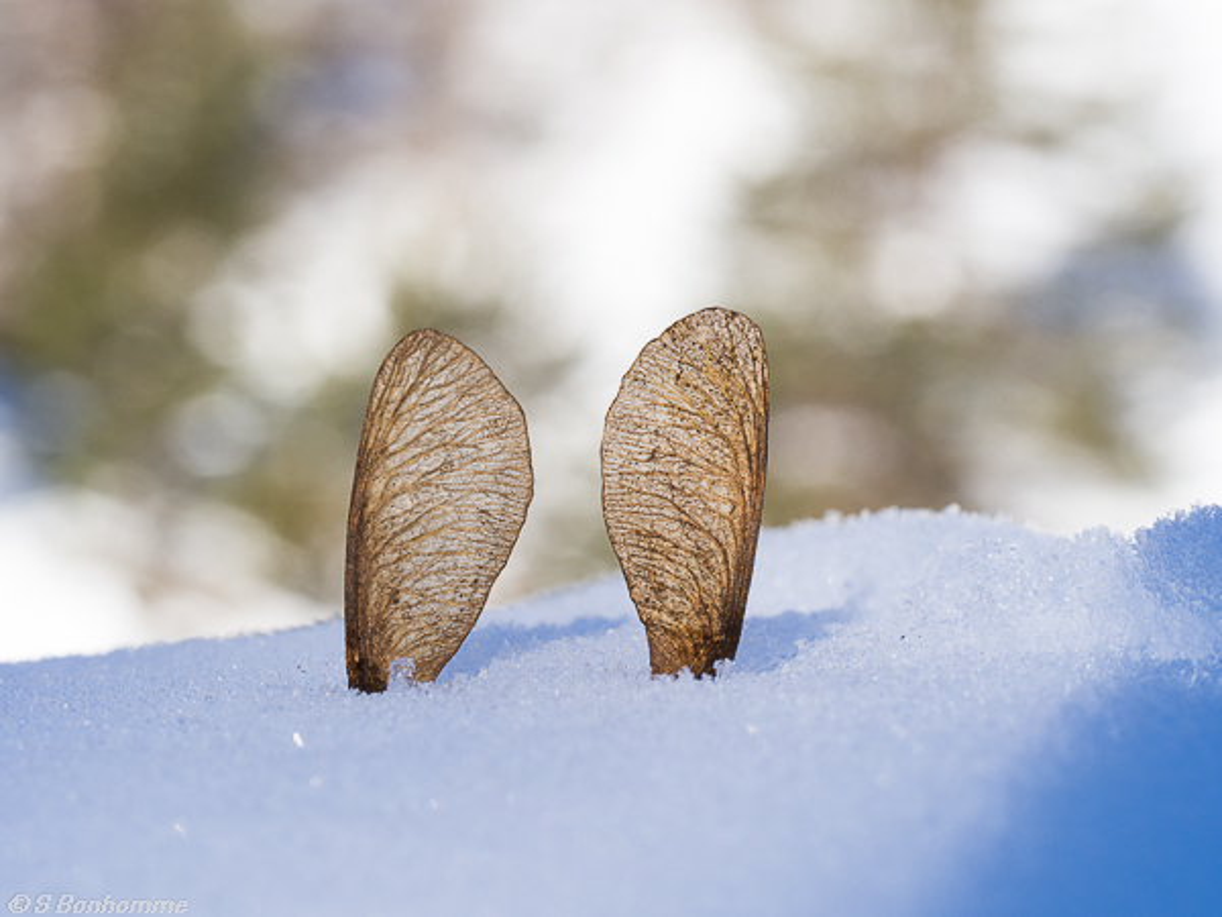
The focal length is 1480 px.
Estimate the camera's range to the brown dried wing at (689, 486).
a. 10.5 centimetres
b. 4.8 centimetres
a.
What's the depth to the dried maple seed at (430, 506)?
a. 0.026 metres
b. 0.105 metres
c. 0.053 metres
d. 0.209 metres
b.
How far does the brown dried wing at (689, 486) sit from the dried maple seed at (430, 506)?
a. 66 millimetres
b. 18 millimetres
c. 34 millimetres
b.
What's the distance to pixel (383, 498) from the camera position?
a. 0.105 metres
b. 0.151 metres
a.
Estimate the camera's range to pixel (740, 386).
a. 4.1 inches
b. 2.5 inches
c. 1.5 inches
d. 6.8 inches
a.
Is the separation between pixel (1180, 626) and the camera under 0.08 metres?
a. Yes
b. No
b.
